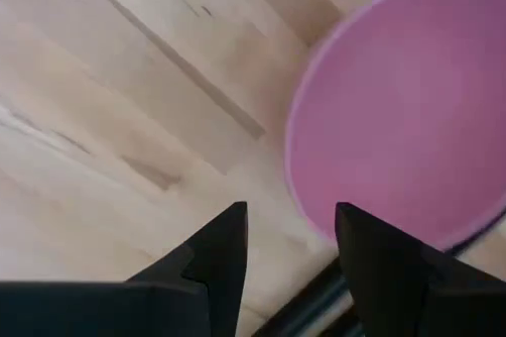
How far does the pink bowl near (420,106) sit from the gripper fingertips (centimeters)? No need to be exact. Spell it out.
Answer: Fourteen centimetres
